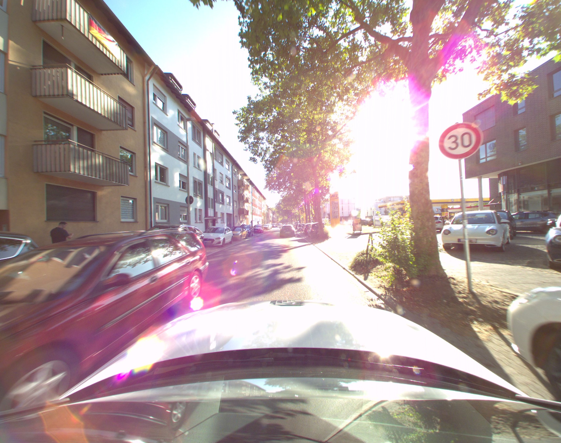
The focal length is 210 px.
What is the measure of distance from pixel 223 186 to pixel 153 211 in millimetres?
16873

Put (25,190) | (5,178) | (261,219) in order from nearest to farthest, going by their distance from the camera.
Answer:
(5,178) → (25,190) → (261,219)

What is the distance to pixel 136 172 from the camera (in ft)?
42.7

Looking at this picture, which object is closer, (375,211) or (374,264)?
(375,211)

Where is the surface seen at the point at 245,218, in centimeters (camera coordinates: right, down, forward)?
(-862, -32, 4668)

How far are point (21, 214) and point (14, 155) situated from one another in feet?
6.52

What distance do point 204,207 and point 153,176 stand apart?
29.4ft

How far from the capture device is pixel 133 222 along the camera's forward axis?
12528mm

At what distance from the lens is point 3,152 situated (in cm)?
703

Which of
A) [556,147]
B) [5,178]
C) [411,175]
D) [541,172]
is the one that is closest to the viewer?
[411,175]

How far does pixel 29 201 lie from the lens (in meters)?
7.55

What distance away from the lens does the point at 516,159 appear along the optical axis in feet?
60.3

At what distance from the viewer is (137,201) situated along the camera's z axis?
42.9ft

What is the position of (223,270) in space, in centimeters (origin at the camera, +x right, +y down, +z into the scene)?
(-209, 167, 713)

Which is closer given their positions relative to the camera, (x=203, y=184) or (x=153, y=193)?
(x=153, y=193)

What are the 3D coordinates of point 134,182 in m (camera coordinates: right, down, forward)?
(-9.18, -2.26, 12.80)

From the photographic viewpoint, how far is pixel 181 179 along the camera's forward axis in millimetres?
18773

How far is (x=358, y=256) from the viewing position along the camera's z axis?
7137 millimetres

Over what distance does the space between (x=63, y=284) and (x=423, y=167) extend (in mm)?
5737

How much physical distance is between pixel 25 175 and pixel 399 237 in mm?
12140

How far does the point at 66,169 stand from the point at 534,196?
32042mm

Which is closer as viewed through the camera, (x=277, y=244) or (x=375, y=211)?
(x=375, y=211)

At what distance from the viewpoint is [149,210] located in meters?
14.1
